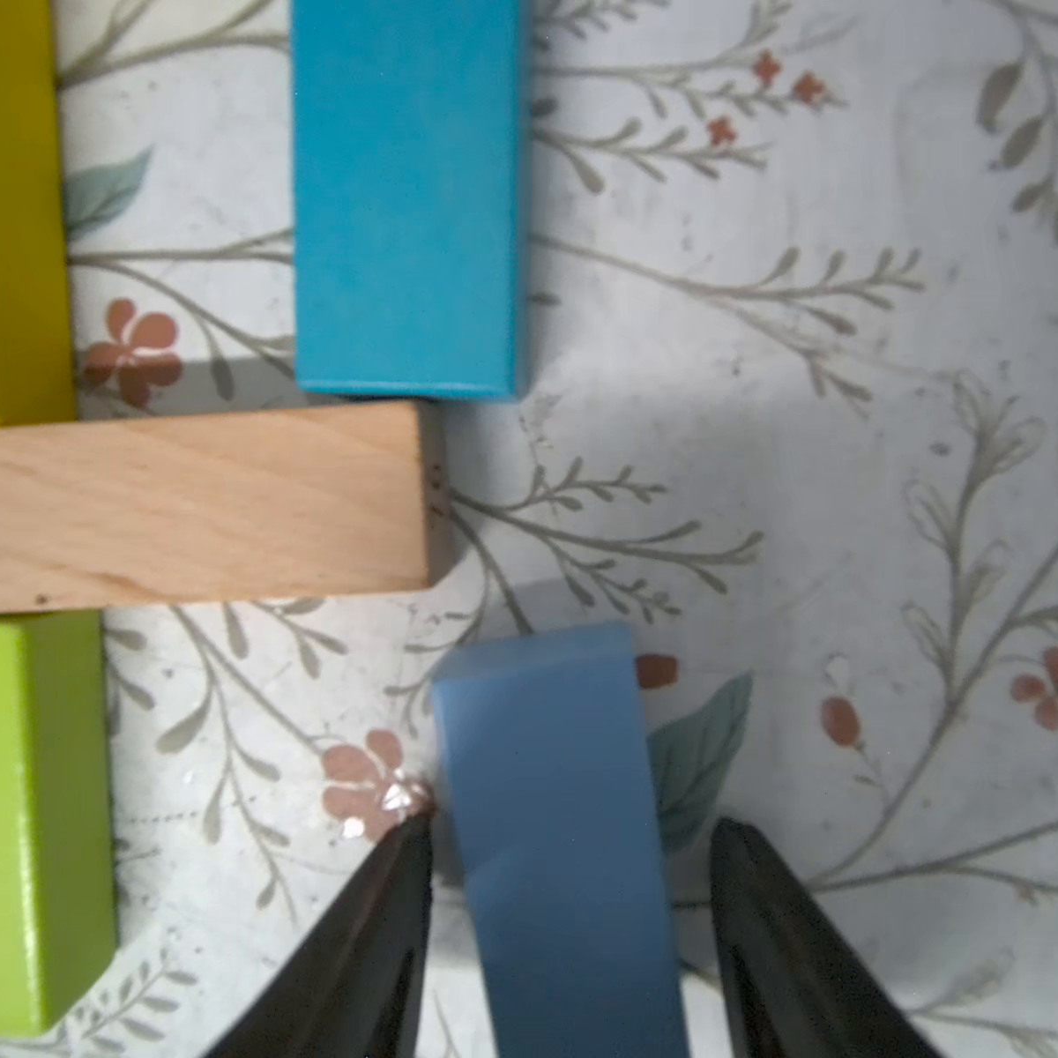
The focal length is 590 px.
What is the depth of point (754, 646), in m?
0.095
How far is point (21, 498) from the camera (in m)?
0.083
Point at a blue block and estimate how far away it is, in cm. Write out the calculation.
Pixel: (406, 71)
Endpoints: (295, 200), (517, 200)
Apparent span = 517 − 295 = 222 px
Real span ≈ 2.9 cm
Distance = focal length × real span ÷ apparent span = 590 × 2.9 ÷ 222 = 7.7 cm
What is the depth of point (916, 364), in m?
0.090
